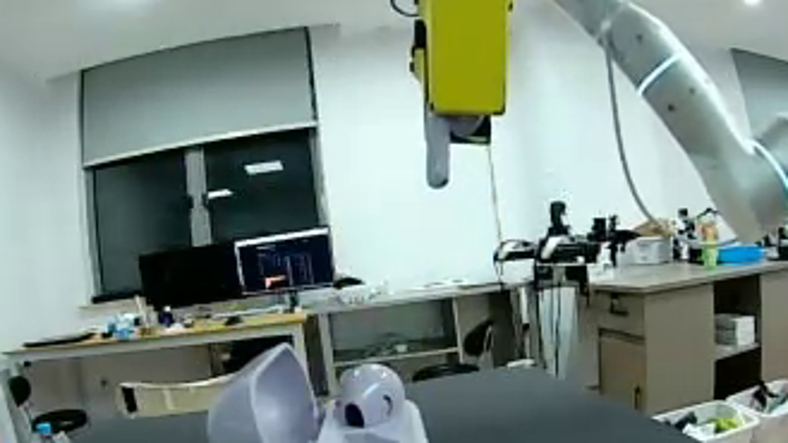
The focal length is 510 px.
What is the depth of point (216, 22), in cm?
259.6
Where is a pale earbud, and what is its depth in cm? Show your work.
Location: (372, 393)
Edges: (338, 396), (403, 396)
Size in the image = 403 - 338 = 65 px
Real size ~ 1.4 cm
Depth = focal length * real size / size in the image = 510 * 1.4 / 65 = 11.0 cm
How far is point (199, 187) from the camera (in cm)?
303.2
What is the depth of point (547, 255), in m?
2.030
